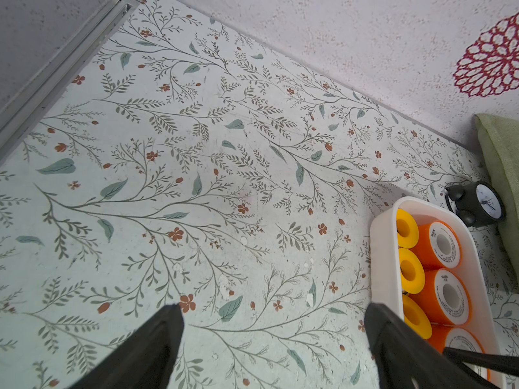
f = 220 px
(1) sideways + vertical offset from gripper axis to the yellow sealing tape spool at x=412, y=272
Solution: Move the gripper 18.7 cm to the right and 14.4 cm down.
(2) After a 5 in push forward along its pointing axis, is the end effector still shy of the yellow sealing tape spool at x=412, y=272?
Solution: Yes.
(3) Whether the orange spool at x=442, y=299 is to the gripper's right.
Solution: Yes.
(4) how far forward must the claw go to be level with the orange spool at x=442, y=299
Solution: 14.5 cm in the pointing direction.
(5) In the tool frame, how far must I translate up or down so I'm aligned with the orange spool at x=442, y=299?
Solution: For the arm to point straight at the orange spool at x=442, y=299, its up/down shift in the tool frame is 17.3 cm down.
